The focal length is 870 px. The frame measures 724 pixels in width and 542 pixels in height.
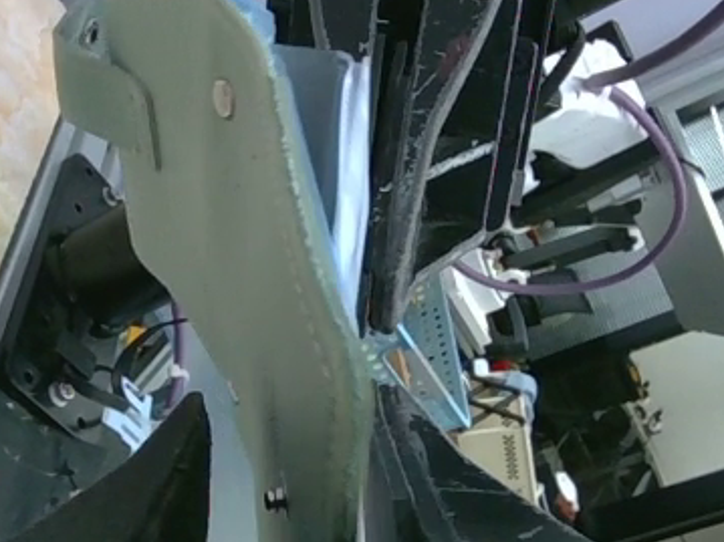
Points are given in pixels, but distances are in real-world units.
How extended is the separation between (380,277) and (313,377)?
0.052 m

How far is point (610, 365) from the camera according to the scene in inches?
203.77

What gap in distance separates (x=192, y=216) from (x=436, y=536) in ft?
0.253

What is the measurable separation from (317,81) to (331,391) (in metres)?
0.049

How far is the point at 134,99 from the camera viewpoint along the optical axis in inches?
5.98

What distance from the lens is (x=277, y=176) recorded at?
0.379ft

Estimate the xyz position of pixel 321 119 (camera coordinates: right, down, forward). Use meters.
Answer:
(-0.006, -0.023, 0.132)

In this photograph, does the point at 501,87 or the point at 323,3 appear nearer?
the point at 323,3

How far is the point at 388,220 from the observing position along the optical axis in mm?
167

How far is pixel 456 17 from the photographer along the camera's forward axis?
18.8cm

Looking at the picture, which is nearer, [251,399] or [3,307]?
[251,399]

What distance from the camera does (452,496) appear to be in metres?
0.097

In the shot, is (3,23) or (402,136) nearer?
(402,136)

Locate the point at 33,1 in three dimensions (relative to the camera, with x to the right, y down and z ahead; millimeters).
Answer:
(-233, -191, 604)

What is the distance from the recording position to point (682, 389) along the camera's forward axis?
4763 mm

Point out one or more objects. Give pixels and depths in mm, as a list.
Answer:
- card holder (220, 222): 133 mm

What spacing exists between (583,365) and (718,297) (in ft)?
13.941

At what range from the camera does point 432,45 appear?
185 millimetres
